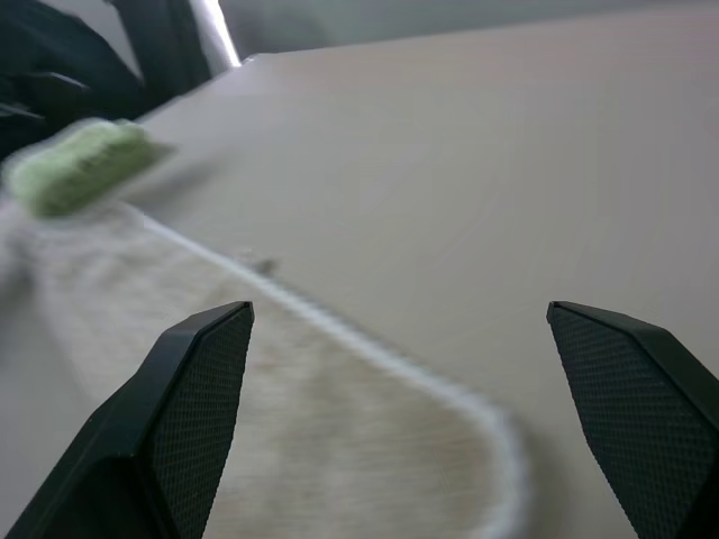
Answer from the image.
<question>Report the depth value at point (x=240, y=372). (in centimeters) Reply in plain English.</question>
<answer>The distance between the lens and point (x=240, y=372) is 9.6 centimeters.</answer>
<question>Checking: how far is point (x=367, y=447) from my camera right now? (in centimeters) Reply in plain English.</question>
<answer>The camera is separated from point (x=367, y=447) by 17.7 centimeters.</answer>
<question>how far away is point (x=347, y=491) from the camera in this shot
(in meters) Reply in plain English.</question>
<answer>The camera is separated from point (x=347, y=491) by 0.165 meters.</answer>
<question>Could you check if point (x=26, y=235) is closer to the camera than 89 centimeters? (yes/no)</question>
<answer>Yes</answer>
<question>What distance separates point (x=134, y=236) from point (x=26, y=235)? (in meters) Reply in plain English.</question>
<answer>The actual distance between point (x=134, y=236) and point (x=26, y=235) is close to 0.218 meters.</answer>
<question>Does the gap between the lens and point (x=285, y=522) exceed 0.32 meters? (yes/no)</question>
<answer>No</answer>
